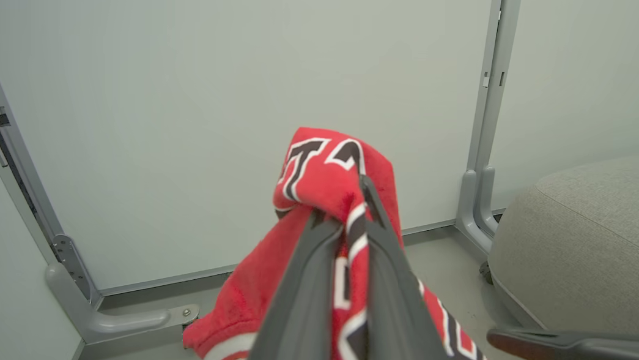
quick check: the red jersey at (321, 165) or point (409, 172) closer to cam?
red jersey at (321, 165)
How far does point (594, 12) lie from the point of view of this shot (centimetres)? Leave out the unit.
67.8
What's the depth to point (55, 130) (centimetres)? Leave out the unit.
54.0
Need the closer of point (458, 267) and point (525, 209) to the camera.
point (525, 209)
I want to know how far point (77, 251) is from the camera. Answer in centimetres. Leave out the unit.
64.6
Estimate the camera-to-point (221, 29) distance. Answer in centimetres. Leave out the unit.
52.7
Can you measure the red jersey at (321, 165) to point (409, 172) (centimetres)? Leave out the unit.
70.3
